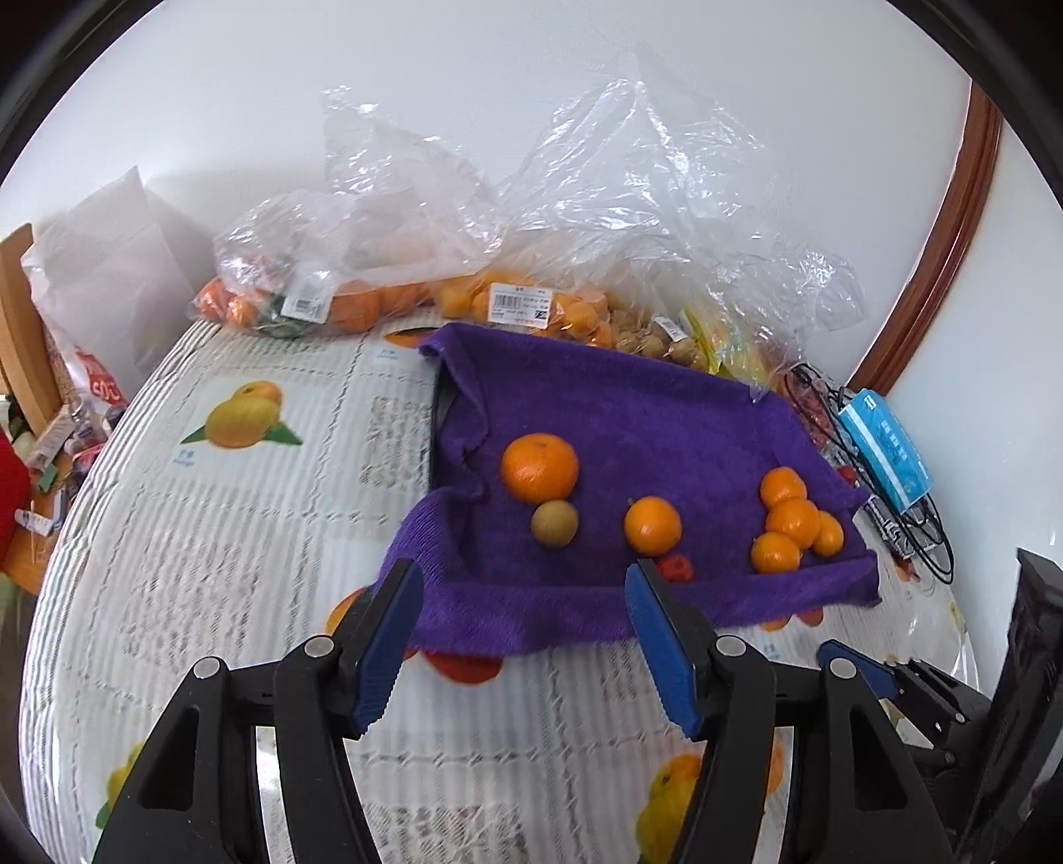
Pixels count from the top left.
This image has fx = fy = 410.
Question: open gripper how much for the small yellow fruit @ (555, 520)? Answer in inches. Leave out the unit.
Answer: 1.0

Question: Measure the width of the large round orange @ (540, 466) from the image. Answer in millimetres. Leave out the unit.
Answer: 43

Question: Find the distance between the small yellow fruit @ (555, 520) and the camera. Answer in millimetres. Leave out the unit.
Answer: 204

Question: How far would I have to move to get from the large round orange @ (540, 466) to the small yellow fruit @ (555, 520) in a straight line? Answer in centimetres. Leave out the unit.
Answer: 3.0

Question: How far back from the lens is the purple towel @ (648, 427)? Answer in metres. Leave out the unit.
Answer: 0.313

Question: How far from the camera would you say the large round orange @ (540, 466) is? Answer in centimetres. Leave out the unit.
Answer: 21.4

